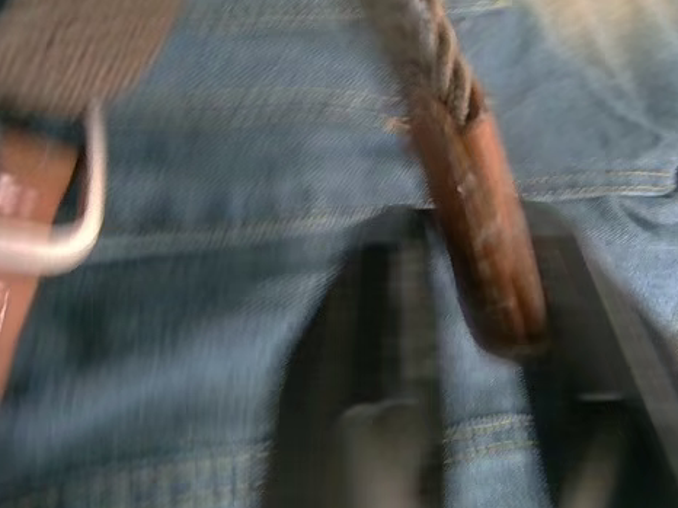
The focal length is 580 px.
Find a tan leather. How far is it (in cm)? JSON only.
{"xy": [469, 176], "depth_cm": 7.0}
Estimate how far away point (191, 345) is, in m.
0.14
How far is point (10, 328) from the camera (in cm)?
11.2
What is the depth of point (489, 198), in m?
0.07
